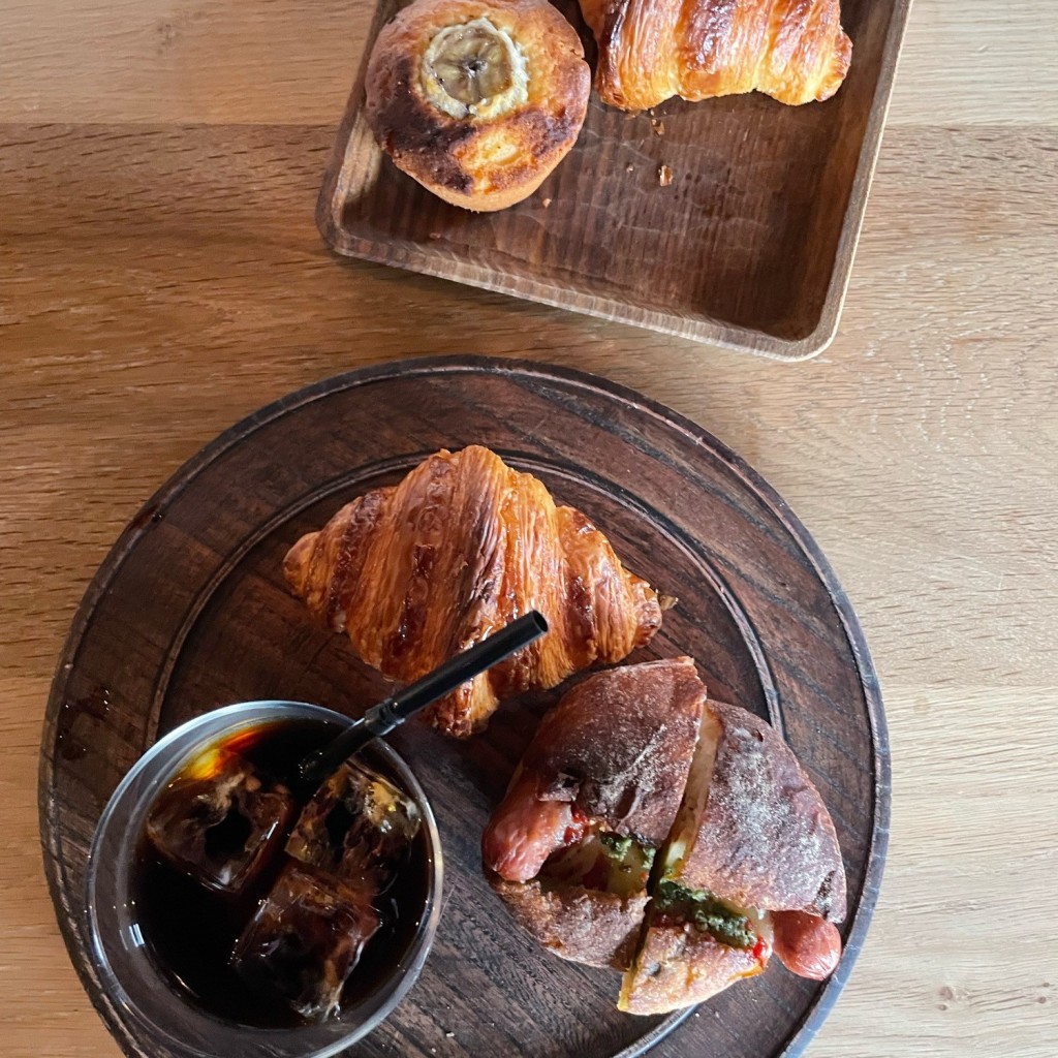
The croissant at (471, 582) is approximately 9 cm in width.
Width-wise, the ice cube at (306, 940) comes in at 3 cm.
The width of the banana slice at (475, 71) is 3 cm.
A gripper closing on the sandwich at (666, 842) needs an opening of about 11 cm.
